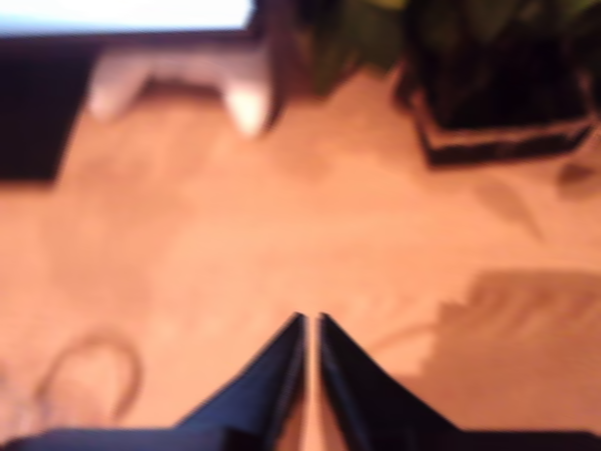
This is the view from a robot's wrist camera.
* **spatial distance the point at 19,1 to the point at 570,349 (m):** 0.407
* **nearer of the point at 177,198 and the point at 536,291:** point at 536,291
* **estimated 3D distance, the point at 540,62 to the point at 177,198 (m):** 0.322
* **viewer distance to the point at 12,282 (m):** 0.378
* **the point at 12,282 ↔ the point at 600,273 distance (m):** 0.422
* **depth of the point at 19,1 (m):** 0.306
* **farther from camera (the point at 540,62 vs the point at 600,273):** point at 540,62
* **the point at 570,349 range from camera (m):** 0.327
